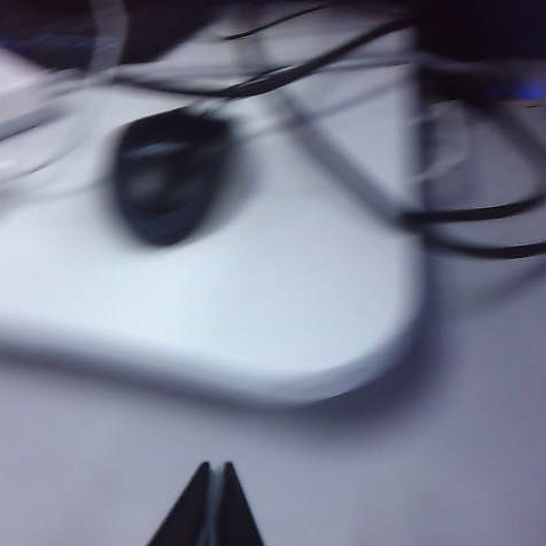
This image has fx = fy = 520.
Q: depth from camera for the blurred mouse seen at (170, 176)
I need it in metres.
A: Close to 0.234 m.
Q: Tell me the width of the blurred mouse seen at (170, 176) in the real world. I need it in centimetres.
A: Close to 5.2 cm.
